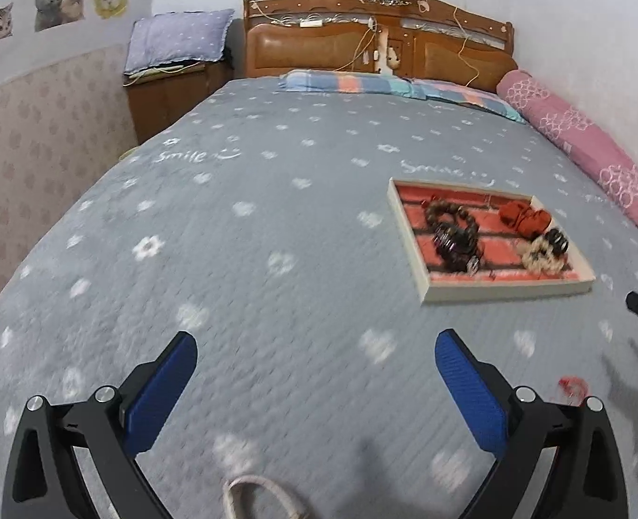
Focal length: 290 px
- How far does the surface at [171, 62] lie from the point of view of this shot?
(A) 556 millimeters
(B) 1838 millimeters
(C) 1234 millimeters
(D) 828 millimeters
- C
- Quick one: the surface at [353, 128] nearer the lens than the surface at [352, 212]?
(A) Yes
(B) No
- B
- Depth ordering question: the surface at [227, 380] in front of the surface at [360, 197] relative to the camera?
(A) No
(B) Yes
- B
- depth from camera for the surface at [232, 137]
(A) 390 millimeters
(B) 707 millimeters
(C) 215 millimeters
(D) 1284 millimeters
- B
